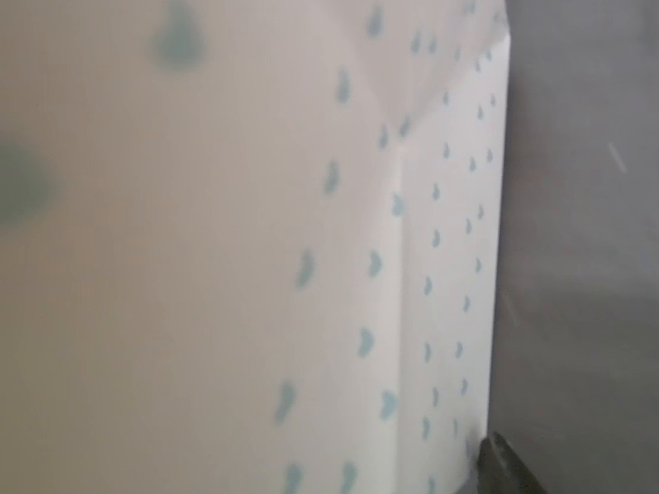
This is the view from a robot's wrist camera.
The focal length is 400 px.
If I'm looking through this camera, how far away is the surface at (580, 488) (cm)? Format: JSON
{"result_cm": 8.5}
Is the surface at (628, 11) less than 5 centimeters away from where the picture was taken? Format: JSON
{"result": false}
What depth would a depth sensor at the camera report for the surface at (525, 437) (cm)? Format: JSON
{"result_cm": 9.3}
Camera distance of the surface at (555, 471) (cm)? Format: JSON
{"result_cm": 8.8}
